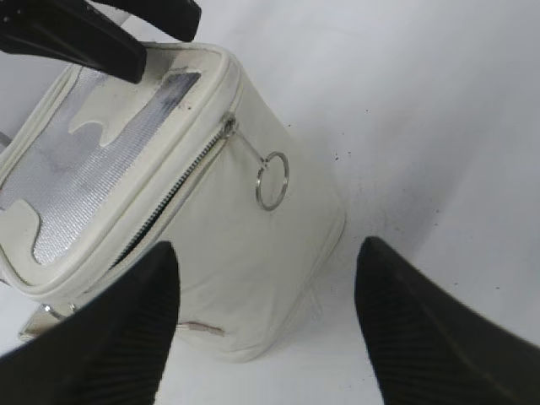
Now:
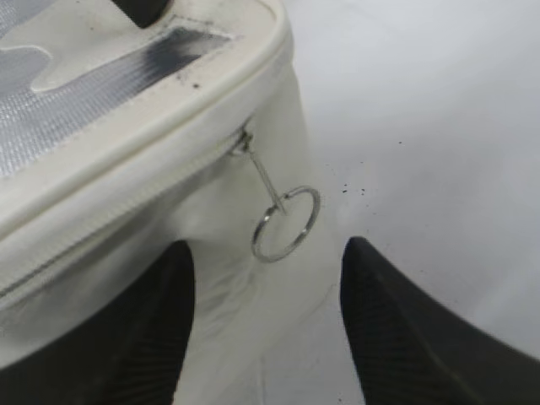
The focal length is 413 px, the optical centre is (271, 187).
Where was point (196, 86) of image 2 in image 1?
[189, 108]
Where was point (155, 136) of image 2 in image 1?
[176, 140]
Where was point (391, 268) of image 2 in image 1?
on the gripper
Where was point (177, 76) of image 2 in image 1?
[178, 106]
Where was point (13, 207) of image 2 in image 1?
[119, 200]
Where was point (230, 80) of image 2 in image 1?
[205, 97]
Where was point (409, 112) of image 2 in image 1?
[365, 83]
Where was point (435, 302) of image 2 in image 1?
on the gripper
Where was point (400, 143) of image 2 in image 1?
[365, 107]
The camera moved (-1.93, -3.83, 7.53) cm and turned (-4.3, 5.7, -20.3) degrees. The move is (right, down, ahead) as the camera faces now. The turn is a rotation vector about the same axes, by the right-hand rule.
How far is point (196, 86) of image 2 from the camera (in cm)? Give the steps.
In image 1: (189, 108)
Lens distortion: small
Corrected for the turn = (189, 108) rotated by (4.3, -5.7, 20.3) degrees = (184, 42)
Parallax in y = 42 - 86 = -44 px
Pixels from centre = 42 - 187 = -145 px
Depth = (focal length · move down - pixels from centre · move ahead) / parallax = (413 · (-3.83) - (-145) · 7.53) / (-44) = (-1581.79 - (-1091.85)) / (-44) = -489.94 / (-44) = 11.1 cm
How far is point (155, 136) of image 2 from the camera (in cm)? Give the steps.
In image 1: (176, 140)
Lens distortion: small
Corrected for the turn = (176, 140) rotated by (4.3, -5.7, 20.3) degrees = (160, 68)
Parallax in y = 68 - 136 = -68 px
Pixels from centre = 68 - 187 = -119 px
Depth = (focal length · move down - pixels from centre · move ahead) / parallax = (413 · (-3.83) - (-119) · 7.53) / (-68) = (-1581.79 - (-896.07)) / (-68) = -685.72 / (-68) = 10.1 cm
